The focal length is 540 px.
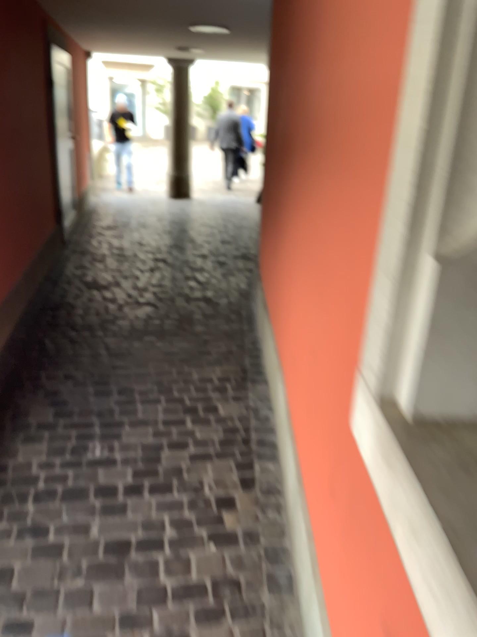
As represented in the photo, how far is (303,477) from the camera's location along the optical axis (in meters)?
1.57

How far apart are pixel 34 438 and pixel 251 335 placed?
1556 mm

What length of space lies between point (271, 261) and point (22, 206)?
184cm

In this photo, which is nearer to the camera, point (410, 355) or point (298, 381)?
point (410, 355)

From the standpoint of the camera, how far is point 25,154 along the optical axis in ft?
11.9

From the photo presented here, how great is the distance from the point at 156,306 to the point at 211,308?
39cm

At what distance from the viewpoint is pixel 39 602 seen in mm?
1519

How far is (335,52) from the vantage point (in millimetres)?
1520

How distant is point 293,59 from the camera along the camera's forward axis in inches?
98.8

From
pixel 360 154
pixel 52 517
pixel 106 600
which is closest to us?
pixel 360 154

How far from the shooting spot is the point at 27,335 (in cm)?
325

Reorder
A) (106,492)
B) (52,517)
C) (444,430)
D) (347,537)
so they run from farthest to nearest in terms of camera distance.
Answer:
1. (106,492)
2. (52,517)
3. (347,537)
4. (444,430)

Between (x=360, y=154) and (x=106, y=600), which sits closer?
(x=360, y=154)

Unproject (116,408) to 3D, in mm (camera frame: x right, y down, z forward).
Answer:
(-567, 453, 2527)

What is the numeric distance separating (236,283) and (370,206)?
138 inches

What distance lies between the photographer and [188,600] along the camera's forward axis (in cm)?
155

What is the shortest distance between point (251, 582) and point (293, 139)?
1859 millimetres

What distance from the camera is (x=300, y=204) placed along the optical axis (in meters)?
2.31

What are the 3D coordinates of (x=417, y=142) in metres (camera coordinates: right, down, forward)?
(0.27, -0.26, 0.82)

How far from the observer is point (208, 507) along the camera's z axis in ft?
6.31

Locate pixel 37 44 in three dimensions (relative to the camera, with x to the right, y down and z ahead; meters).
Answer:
(-1.51, -2.01, 4.06)

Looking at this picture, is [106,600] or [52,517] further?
[52,517]

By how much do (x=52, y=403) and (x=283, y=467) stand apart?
115 cm
